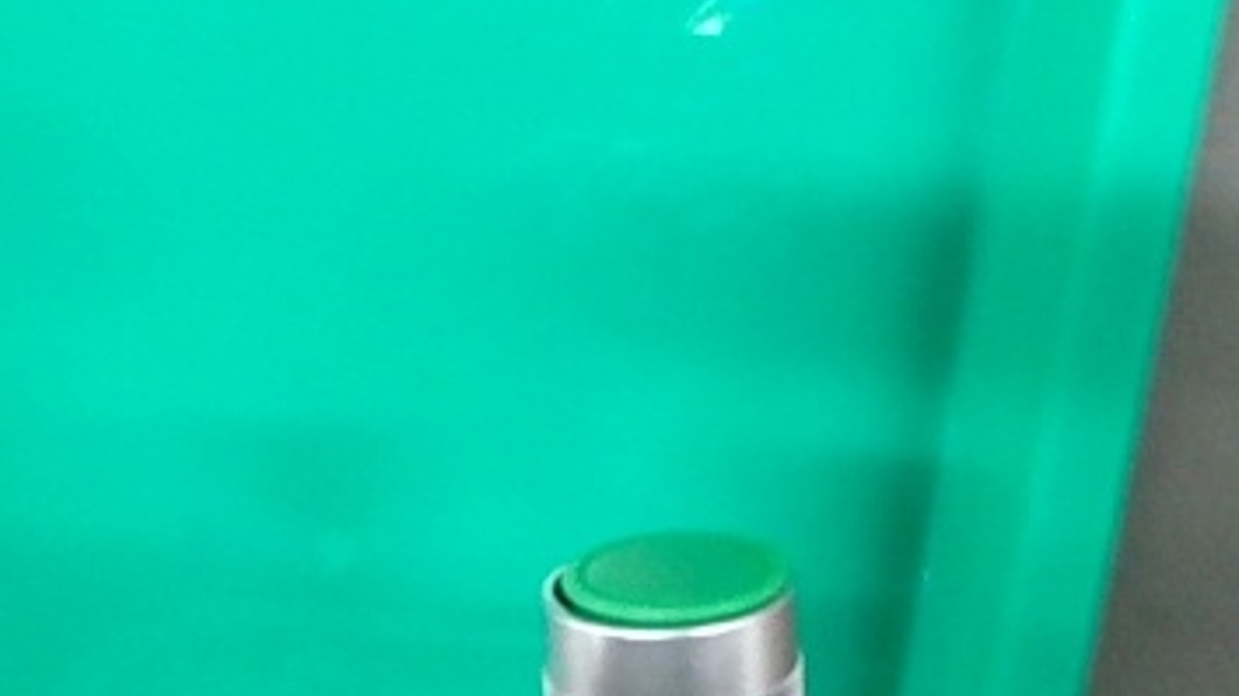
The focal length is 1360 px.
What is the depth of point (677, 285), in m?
0.230
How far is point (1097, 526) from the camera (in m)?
0.213
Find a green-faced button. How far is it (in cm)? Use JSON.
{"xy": [649, 582], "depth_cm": 14.8}
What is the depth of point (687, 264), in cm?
22.9
